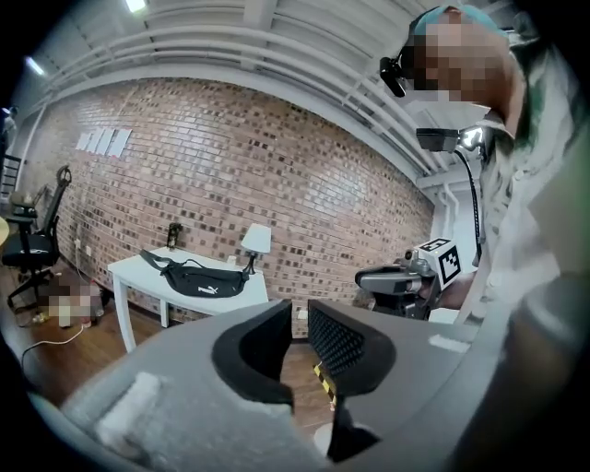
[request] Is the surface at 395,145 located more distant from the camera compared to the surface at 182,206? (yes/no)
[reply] yes
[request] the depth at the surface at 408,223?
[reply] 5.6 feet
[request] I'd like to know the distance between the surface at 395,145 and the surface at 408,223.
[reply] 3.7 feet
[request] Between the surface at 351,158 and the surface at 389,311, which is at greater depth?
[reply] the surface at 351,158
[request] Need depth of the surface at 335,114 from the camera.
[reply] 4.0 feet
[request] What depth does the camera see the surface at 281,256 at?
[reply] 3.9 feet
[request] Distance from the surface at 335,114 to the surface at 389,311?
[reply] 5.9 feet
